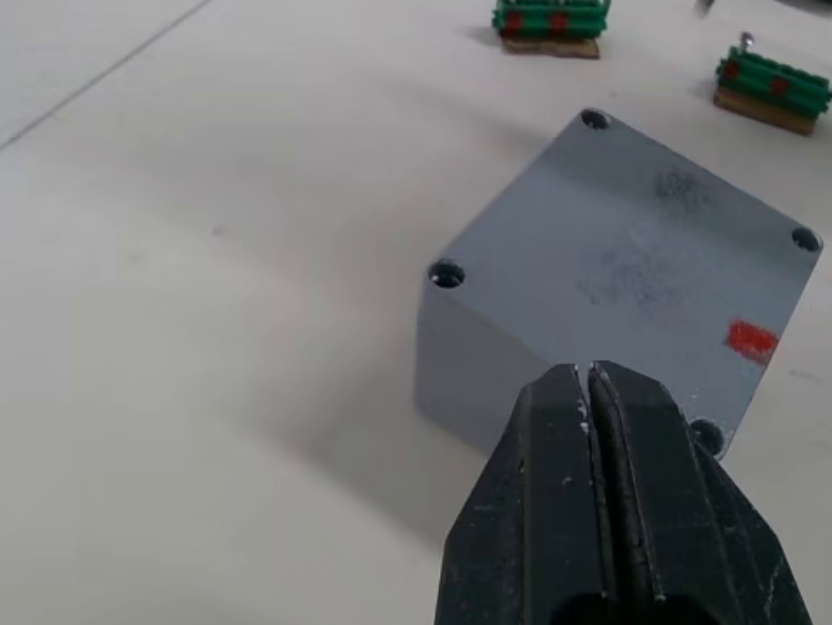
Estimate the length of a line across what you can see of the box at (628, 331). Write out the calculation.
Real span ≈ 7.2 cm
Endpoints: (459, 233), (750, 401)
Span in the image = √((750 - 459)² + (401 - 233)²) = 336 px
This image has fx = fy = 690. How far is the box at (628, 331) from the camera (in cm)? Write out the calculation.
Depth = focal length × real span / span in the image = 690 × 7.2 / 336 = 14.8 cm
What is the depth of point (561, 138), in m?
0.177
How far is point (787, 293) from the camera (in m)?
0.160
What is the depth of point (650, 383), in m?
0.080
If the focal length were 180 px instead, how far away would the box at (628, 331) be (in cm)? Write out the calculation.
Depth = focal length × real span / span in the image = 180 × 7.2 / 336 = 3.9 cm
